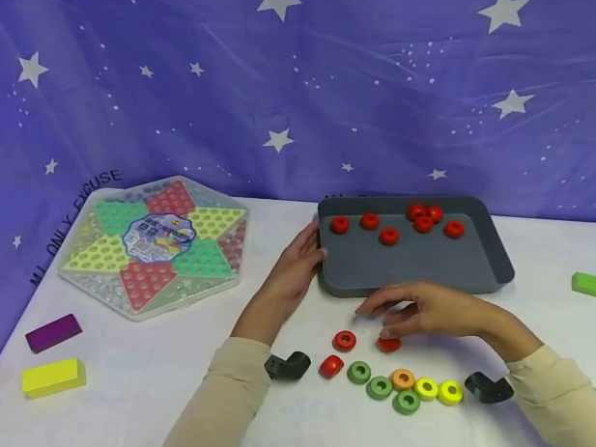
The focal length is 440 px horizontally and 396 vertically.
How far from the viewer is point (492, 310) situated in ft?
1.520

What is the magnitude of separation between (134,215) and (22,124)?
0.199 m

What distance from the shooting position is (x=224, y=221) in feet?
2.285

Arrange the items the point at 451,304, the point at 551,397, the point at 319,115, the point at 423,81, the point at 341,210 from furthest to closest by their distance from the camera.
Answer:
1. the point at 341,210
2. the point at 319,115
3. the point at 423,81
4. the point at 451,304
5. the point at 551,397

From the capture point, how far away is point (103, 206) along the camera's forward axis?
71.9 cm

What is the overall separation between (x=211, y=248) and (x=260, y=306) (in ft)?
0.582

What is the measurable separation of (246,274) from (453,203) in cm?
35.0

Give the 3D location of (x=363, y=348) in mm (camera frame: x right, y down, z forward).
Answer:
(86, 181, 569)

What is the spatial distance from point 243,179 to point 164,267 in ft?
0.711

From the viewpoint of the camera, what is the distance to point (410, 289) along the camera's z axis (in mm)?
514

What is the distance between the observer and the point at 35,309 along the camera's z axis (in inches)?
23.38

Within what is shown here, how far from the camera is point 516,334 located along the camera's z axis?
1.463 ft

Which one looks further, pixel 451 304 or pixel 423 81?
pixel 423 81

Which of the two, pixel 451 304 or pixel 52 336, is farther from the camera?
pixel 52 336

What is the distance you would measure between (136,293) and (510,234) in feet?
1.937

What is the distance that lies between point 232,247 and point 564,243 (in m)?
0.528

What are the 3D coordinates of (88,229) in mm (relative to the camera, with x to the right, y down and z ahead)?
(-321, 11, 684)

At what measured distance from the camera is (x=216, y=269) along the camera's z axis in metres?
0.645

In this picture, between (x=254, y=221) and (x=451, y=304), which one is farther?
(x=254, y=221)

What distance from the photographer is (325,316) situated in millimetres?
593

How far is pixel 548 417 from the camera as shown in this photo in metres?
0.408

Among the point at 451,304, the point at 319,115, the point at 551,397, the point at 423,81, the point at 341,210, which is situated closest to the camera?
the point at 551,397

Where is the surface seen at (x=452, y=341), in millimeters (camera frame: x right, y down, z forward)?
(205, 174, 572)
